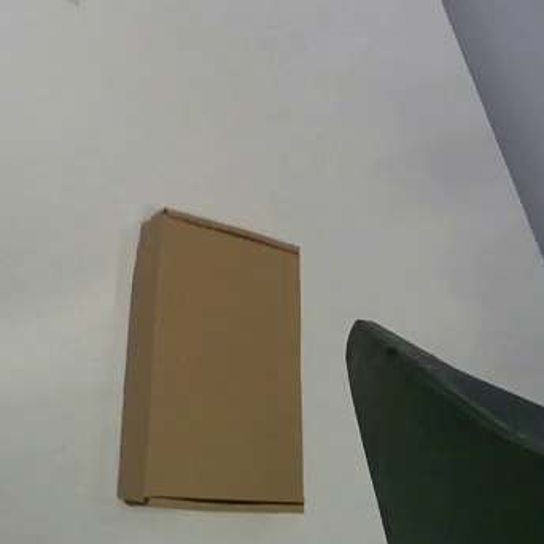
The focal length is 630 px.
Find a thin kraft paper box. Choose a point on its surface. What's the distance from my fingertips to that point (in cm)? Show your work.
Where the fingertips would meet: pixel (164, 328), depth: about 15.0 cm
Thin kraft paper box: pixel (213, 430), depth: about 42.3 cm
Forward = object depth - fingertip depth = 42.3 - 15.0 = 27.3 cm
Right of the fingertips: about 2.5 cm
Down from the fingertips: about 9.9 cm
Straight-line distance = sqrt(forward^2 + right^2 + down^2) = sqrt(27.3^2 + 2.5^2 + 9.9^2) = 29.1 cm
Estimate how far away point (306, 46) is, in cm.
64.4
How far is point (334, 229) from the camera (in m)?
0.59
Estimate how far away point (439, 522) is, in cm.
9.7
